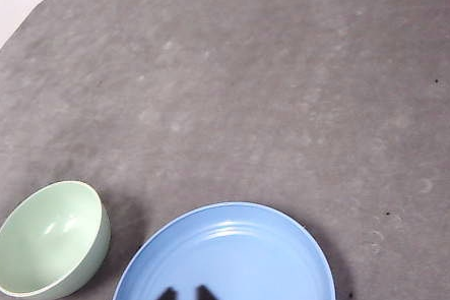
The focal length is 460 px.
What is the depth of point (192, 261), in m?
0.439
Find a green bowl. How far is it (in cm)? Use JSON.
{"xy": [51, 244], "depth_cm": 53.4}
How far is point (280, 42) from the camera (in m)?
0.580
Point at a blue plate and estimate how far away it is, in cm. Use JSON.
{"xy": [261, 263], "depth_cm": 40.8}
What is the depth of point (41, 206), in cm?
53.2
